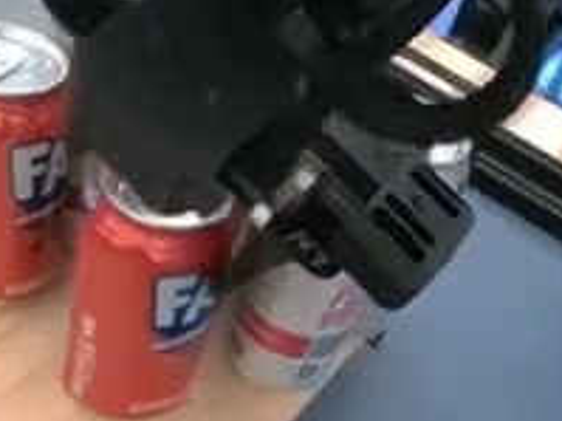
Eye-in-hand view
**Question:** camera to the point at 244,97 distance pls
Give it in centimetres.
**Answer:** 25.3 cm.

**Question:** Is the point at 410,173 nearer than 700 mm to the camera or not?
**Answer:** Yep.

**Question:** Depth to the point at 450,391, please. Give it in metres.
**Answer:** 0.564 m.

